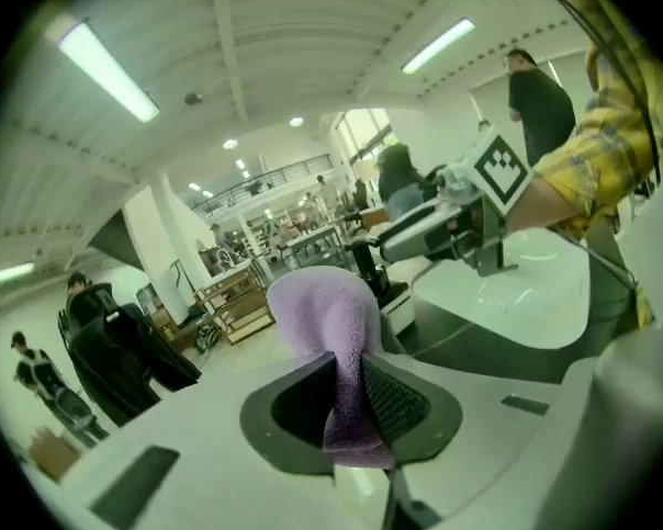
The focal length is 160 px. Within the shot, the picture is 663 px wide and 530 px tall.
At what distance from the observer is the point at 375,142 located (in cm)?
491.4

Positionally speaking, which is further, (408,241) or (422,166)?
(422,166)

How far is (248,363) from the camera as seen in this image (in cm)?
143.3

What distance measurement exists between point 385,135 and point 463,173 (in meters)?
6.178

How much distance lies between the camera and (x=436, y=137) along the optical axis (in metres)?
2.979

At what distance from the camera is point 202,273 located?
2.125 m

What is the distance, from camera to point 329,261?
280.8cm

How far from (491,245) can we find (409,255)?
0.101 metres

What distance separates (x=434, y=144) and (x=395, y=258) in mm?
4807

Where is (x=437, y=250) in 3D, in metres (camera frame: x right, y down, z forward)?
(0.118, -0.017, 0.166)

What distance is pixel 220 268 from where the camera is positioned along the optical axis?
2.811 m

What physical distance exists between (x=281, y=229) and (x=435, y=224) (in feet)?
11.981

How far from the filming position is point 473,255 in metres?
0.167

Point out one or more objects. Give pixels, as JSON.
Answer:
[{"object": "cloth", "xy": [327, 317]}]

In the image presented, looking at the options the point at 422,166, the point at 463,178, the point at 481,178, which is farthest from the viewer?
the point at 422,166

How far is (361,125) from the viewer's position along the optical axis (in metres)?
5.108

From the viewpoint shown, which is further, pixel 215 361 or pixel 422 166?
pixel 422 166

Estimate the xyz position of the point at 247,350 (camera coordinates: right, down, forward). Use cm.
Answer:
(-95.7, 95.4, 164.8)
